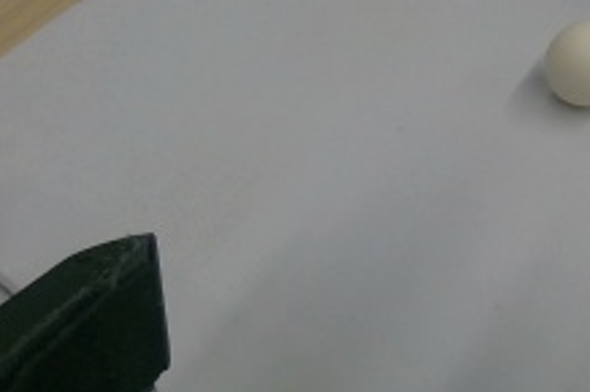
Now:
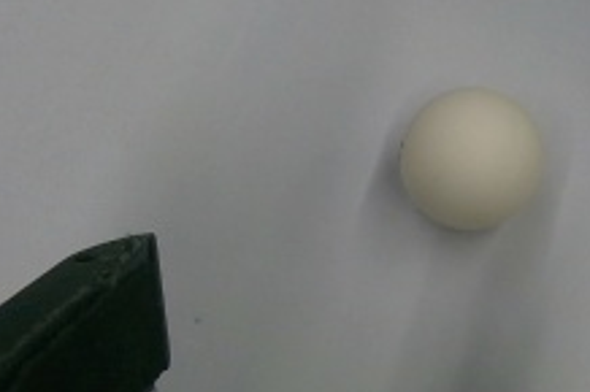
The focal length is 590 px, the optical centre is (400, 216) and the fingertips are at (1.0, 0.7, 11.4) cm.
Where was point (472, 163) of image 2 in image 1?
[589, 53]
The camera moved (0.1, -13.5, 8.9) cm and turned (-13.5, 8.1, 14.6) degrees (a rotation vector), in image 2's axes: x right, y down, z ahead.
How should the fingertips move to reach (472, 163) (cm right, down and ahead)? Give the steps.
Same point in image 1: (589, 53)
Lens distortion: small
Without the rotation = (589, 53) rotated by (13.5, -8.1, -14.6) degrees = (448, -138)
Disparity in y = -138 - 163 = -301 px
Pixels from centre = -138 - 216 = -354 px
Depth = (focal length * move down - pixels from centre * move ahead) / disparity = (590 * (-13.5) - (-354) * 8.9) / (-301) = (-7965 - (-3150.6)) / (-301) = -4814.4 / (-301) = 16.0 cm
Right of the camera = (x - centre x) * depth / focal length = (472 - 400) * 16.0 / 590 = 2.0 cm
Down from the camera = (y - centre y) * depth / focal length = (163 - 216) * 16.0 / 590 = -1.4 cm
Offset = (right, down, depth) - fingertips = (2.0, -1.4, 16.0) - (1.0, 0.7, 11.4) = (1.0, -2.1, 4.6) cm
Is that point where the fingertips would close? no
